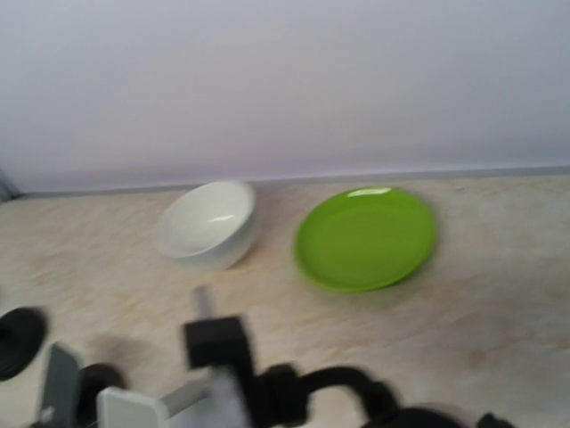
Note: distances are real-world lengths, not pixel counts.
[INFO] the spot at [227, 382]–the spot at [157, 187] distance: 632 mm
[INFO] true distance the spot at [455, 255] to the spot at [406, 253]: 49 mm
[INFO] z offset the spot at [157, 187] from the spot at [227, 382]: 595 mm
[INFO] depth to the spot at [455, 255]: 434 mm
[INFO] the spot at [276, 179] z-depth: 648 mm
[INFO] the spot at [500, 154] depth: 507 mm
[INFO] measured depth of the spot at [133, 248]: 613 mm
